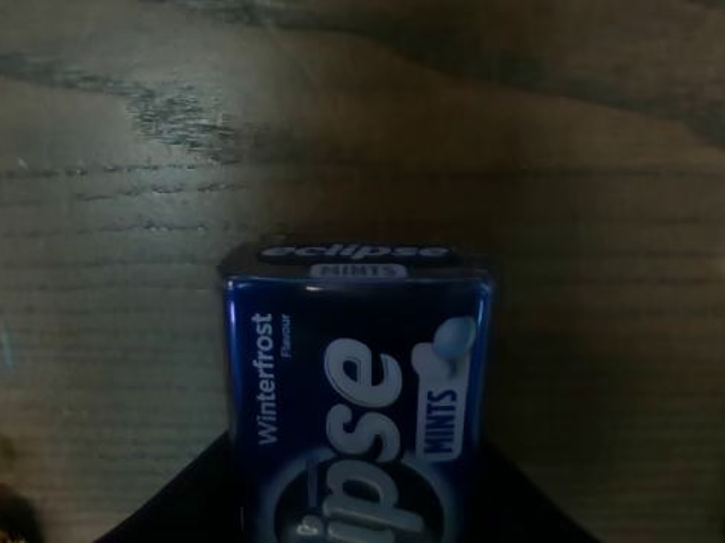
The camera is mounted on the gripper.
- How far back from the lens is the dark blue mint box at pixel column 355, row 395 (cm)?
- ~6.9 centimetres
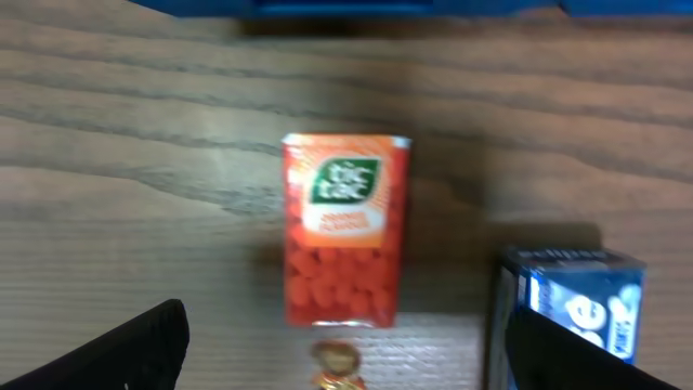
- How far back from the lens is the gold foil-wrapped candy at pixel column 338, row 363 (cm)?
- ~13.2 centimetres
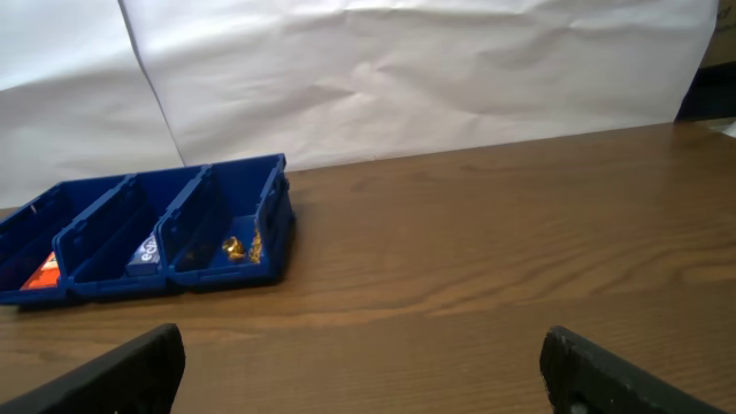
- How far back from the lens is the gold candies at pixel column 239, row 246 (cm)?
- ~42.9 centimetres
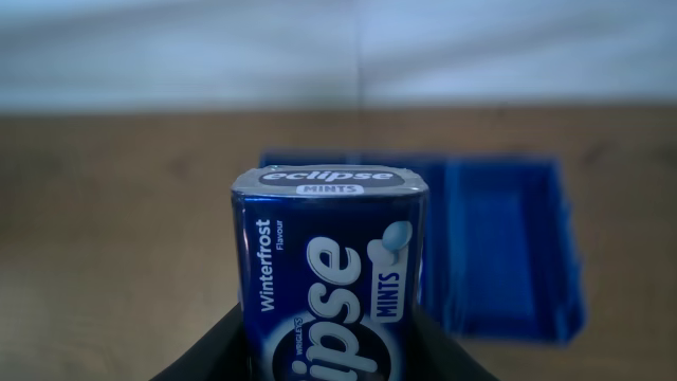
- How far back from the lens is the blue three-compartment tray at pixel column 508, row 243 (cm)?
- ~38.1 centimetres
